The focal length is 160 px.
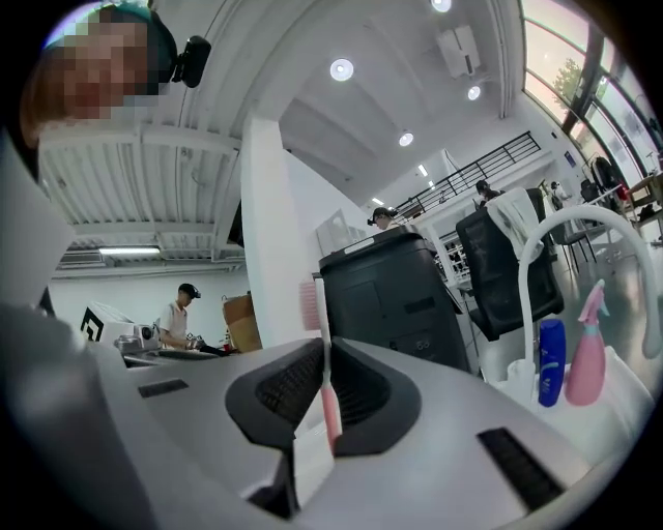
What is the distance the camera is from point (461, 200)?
4.241 metres

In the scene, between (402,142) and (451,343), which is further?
(402,142)

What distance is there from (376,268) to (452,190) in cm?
632.9

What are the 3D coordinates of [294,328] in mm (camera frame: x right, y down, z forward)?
(-148, 266, 572)

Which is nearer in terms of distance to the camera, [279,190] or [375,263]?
[375,263]

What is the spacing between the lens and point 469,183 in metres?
4.069

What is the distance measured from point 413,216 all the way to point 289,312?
6.539 meters

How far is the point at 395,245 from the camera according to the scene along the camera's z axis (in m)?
0.620

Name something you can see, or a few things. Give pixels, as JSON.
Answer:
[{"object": "toothbrush", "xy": [324, 389]}]

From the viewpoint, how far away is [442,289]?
555 mm

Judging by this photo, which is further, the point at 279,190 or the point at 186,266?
the point at 186,266

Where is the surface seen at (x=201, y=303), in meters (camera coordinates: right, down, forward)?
(-2.934, 0.971, 2.827)

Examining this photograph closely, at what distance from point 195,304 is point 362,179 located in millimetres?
6834

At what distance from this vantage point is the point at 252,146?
76.2 cm

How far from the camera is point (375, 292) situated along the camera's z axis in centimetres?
62.8

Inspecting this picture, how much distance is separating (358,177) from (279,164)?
5.834m

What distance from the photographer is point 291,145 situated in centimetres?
413.9

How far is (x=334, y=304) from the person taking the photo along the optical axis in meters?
0.716
